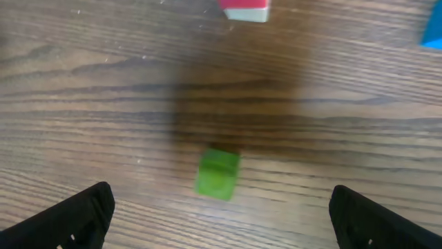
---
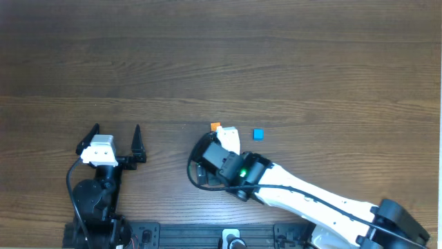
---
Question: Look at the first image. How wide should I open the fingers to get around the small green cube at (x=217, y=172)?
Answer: about 26 mm

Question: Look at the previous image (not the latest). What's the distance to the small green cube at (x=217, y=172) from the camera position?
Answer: about 151 mm

